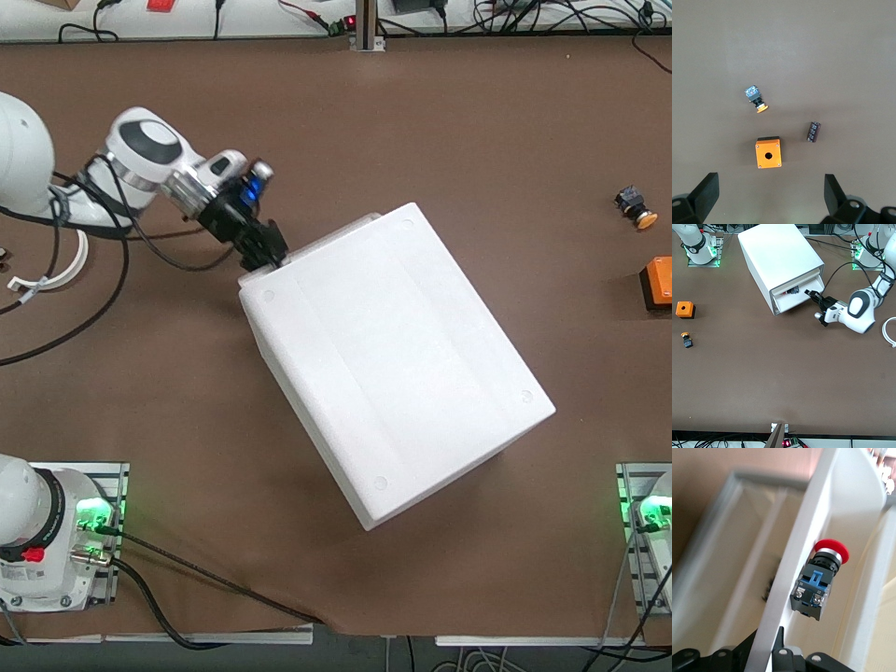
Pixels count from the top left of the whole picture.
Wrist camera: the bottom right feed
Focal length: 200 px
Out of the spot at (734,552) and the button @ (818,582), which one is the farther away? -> spot at (734,552)
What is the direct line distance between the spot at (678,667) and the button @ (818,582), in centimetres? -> 11
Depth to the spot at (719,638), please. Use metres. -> 0.21
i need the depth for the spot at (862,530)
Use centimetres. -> 24
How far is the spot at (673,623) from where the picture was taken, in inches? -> 9
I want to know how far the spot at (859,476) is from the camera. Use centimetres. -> 19
